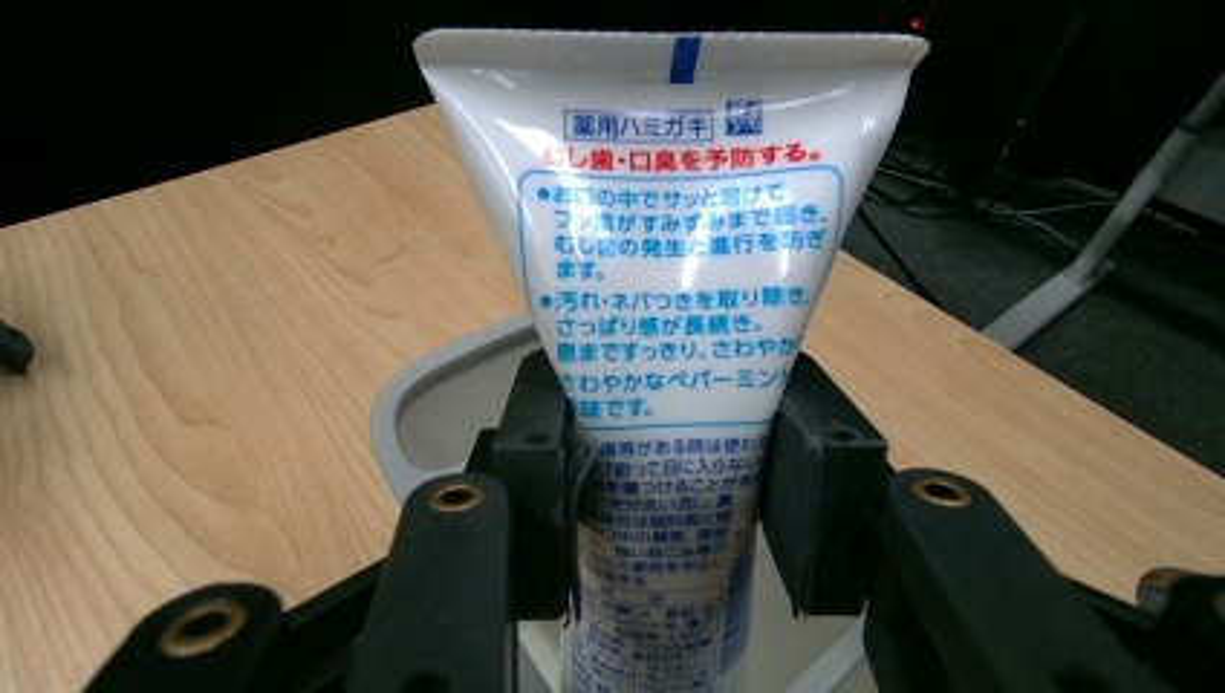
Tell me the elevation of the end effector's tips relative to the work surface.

Approx. 0.152 m.

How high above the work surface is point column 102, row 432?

Approx. 0.000 m.

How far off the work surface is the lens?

Approx. 0.237 m.

